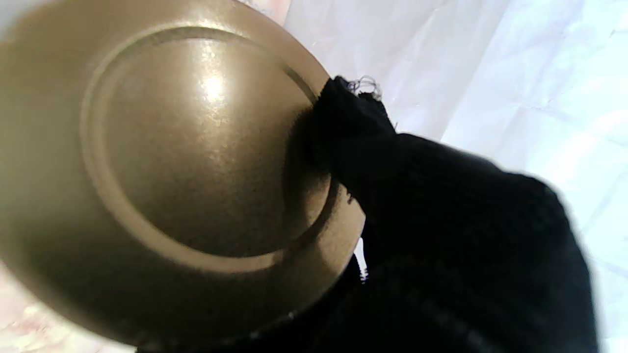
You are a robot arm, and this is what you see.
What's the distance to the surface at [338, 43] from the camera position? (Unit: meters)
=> 0.329 meters.
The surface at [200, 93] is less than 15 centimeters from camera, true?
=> Yes.
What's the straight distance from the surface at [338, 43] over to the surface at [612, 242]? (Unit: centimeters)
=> 35.5 centimeters.
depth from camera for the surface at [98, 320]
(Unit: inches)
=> 2.2 inches.
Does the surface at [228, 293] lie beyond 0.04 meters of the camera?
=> Yes.
